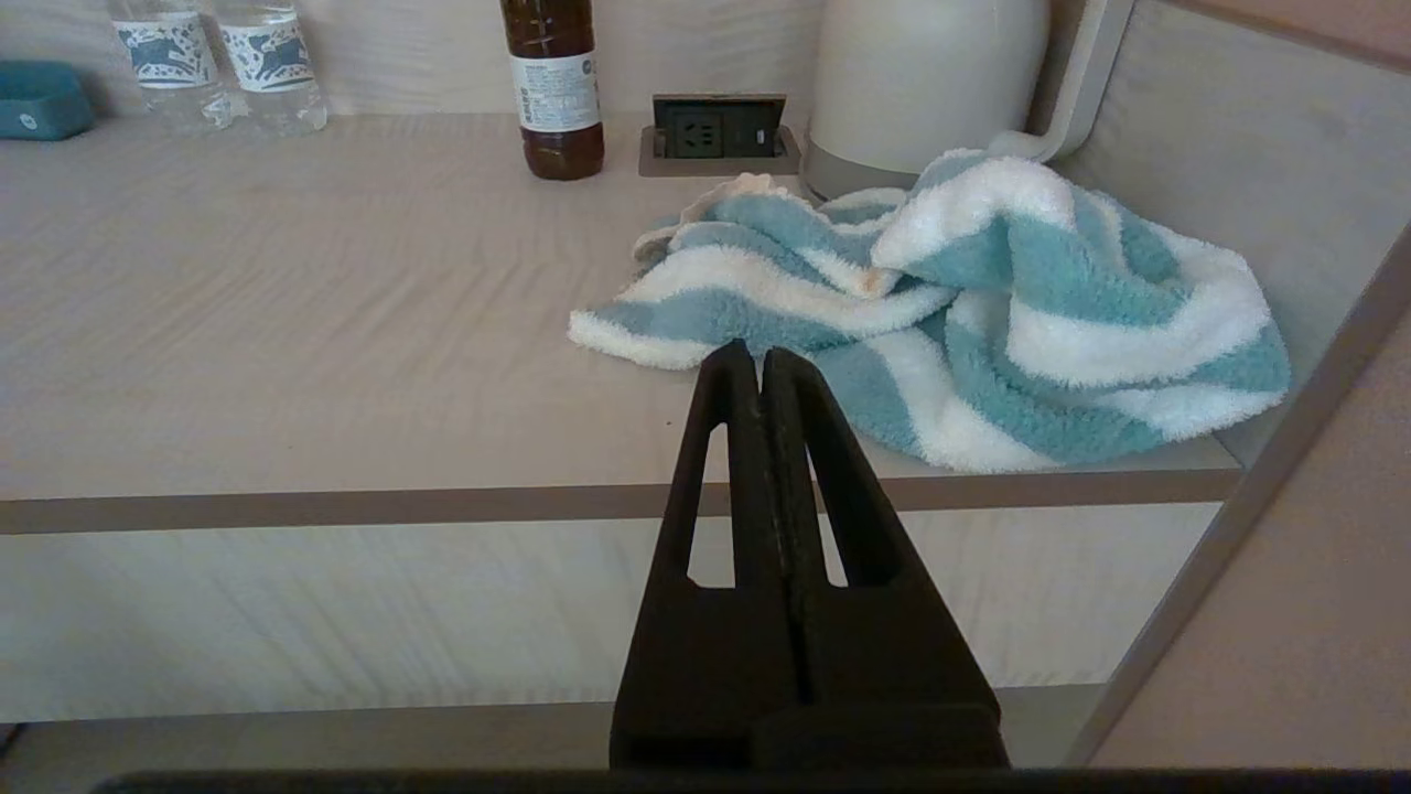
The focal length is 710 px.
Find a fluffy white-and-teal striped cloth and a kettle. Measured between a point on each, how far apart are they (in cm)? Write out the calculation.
Fluffy white-and-teal striped cloth: pixel (1036, 334), depth: about 26.1 cm
Kettle: pixel (928, 62), depth: about 40.9 cm
Gap in the image plane: about 17.3 cm
Depth gap = 40.9 - 26.1 = 14.8 cm
Distance = sqrt(gap in the image plane^2 + depth gap^2) = sqrt(17.3^2 + 14.8^2) = 22.8 cm
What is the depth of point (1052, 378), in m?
0.270
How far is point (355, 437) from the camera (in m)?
0.319
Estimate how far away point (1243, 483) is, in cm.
30.9
